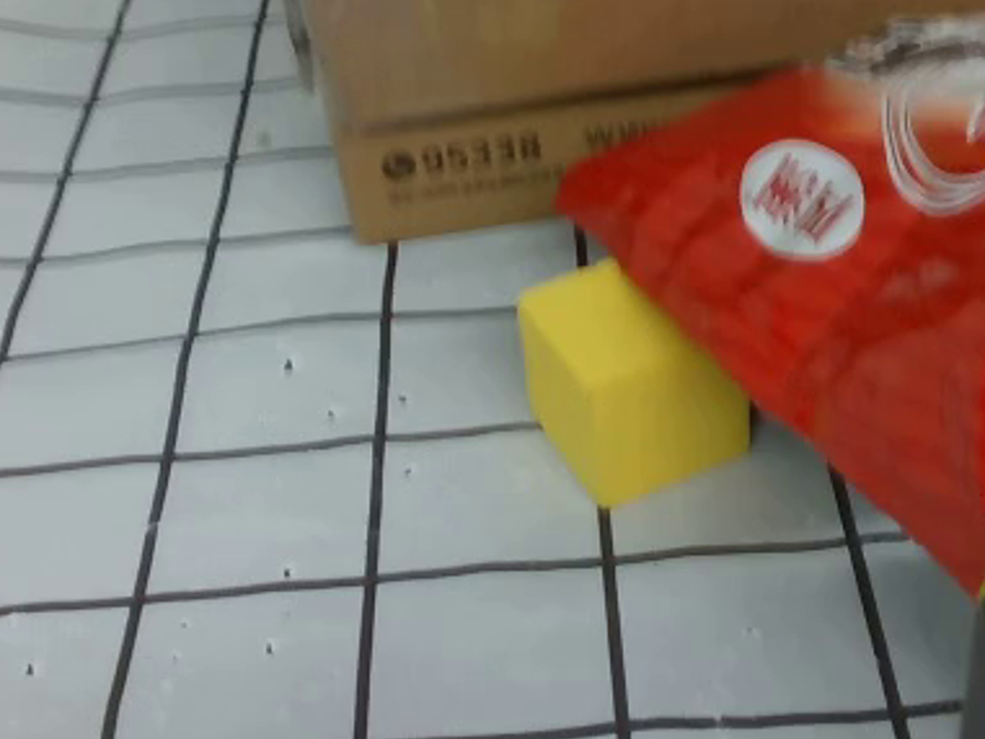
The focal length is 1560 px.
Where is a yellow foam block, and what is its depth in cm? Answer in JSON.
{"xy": [629, 386], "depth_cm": 30.8}
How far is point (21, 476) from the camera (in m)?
0.368
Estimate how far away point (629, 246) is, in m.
0.319
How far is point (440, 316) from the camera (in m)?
0.393
